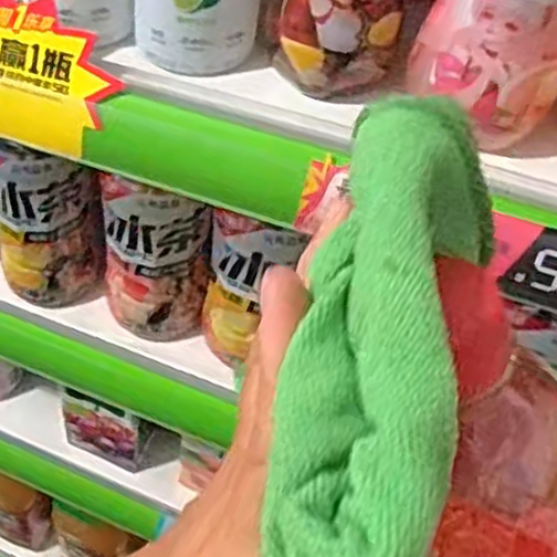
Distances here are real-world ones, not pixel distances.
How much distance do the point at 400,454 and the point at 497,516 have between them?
60 millimetres

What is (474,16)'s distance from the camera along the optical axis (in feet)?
1.126

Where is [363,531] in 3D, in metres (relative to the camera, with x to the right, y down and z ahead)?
(0.013, 0.040, 0.138)

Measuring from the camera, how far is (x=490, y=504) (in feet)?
0.623

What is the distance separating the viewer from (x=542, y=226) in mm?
383

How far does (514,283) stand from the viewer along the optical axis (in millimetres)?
396

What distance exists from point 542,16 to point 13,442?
38.13 inches

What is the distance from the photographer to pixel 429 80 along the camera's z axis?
0.373 meters

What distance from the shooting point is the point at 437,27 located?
1.190ft

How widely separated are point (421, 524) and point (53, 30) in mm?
334

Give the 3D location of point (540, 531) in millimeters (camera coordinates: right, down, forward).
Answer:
(55, 54, 192)

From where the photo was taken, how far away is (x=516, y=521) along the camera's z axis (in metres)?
0.191

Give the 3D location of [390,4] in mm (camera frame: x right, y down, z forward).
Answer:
(52, -131, 376)

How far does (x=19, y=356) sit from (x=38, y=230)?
1.197 feet

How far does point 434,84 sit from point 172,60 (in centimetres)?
13.2

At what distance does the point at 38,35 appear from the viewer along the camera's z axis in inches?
15.45

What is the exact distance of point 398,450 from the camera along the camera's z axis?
141 millimetres

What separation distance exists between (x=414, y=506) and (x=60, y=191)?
47.7cm
